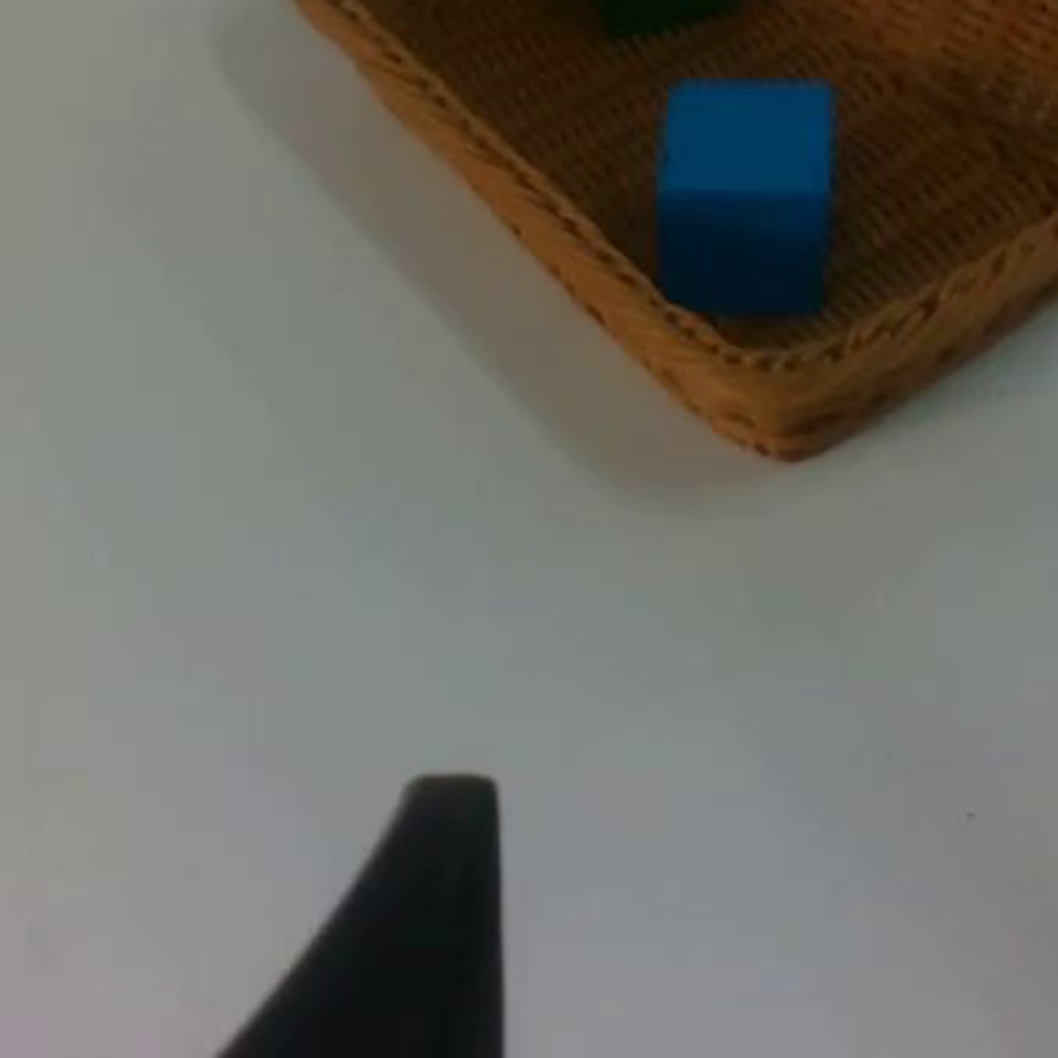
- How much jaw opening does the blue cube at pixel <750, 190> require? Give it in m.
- 0.048 m.
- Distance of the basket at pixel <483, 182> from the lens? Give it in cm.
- 49.7 cm.
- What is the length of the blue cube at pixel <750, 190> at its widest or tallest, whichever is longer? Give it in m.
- 0.070 m.
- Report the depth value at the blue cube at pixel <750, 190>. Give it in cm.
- 48.0 cm.
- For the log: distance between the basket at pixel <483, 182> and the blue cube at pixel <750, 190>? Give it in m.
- 0.078 m.
